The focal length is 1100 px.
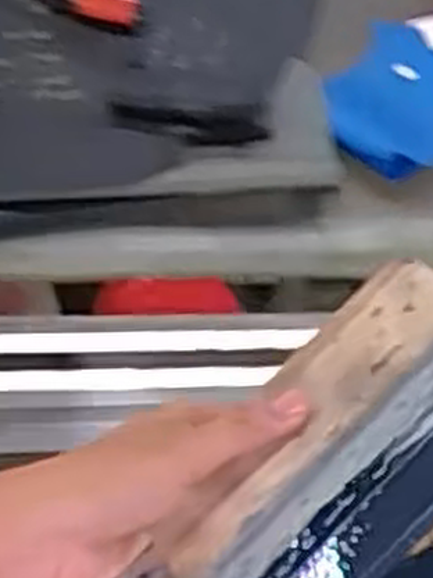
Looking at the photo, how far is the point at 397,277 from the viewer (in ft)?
1.67

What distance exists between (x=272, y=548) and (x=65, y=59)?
664 mm

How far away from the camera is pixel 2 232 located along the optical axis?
91.3cm

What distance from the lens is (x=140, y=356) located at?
850mm

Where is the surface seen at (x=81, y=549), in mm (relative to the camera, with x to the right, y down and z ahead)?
(-59, 114, 496)

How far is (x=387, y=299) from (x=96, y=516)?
0.16 meters

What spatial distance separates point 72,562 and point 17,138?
1.732 feet

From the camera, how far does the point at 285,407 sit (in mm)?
495

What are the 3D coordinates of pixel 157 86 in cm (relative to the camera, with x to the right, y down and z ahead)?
(-5.4, -18.5, 100.1)

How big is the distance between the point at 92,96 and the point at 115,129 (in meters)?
0.05

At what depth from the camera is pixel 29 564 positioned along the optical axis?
490 millimetres

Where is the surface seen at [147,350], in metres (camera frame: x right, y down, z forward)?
(-0.052, 0.047, 0.850)

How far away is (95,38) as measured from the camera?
103.7 centimetres

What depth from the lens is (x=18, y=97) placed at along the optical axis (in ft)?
3.24

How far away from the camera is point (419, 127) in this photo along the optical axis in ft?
3.21

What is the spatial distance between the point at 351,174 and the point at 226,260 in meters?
0.14

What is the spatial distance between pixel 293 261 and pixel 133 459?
47.9cm

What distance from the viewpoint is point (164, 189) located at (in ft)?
3.05
